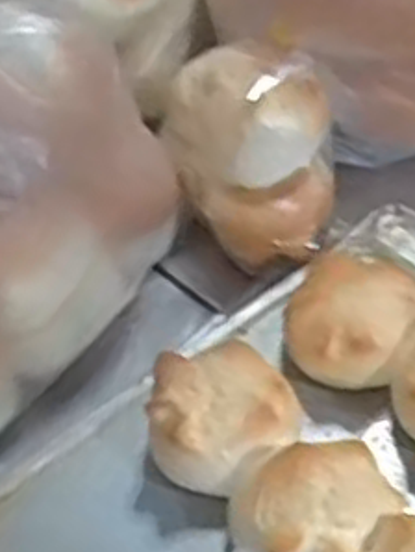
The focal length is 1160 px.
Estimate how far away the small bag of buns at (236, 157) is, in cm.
70.4
